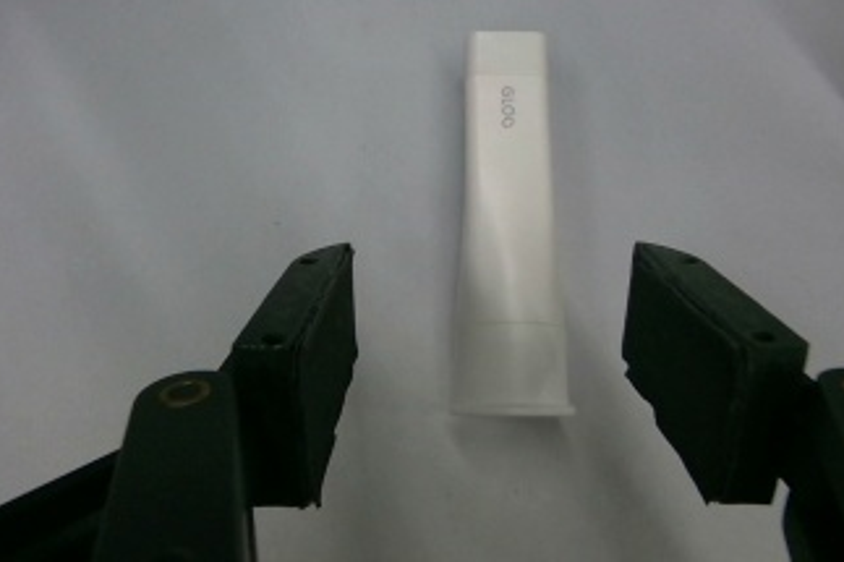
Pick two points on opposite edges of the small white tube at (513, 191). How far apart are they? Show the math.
Physical size ≈ 8.6 cm
Edges: (513, 32), (513, 414)
Size in pixels = 414 - 32 = 382 px
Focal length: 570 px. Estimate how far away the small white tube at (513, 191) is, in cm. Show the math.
Depth = focal length · physical size / size in pixels = 570 · 8.6 / 382 = 12.8 cm
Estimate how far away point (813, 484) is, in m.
0.063
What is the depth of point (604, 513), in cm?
12.9
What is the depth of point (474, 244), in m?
0.124
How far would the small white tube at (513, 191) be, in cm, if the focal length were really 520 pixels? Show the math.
Depth = focal length · physical size / size in pixels = 520 · 8.6 / 382 = 11.7 cm
